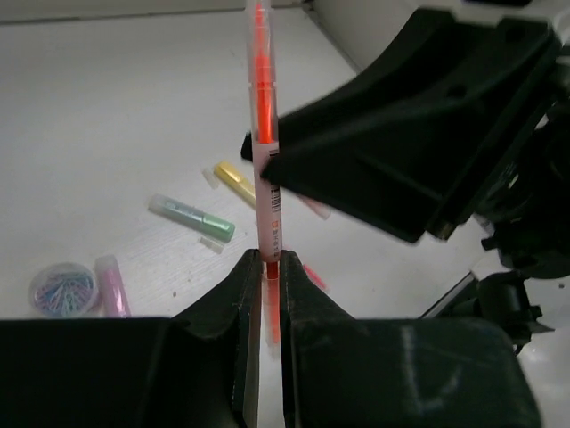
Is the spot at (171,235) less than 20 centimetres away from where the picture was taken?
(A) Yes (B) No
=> B
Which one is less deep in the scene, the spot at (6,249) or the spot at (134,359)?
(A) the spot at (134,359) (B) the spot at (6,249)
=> A
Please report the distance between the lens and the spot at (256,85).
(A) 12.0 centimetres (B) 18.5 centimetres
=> A
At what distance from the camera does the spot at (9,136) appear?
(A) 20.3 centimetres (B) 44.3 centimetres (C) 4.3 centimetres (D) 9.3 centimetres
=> B
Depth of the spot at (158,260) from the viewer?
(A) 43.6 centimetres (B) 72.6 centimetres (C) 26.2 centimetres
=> A
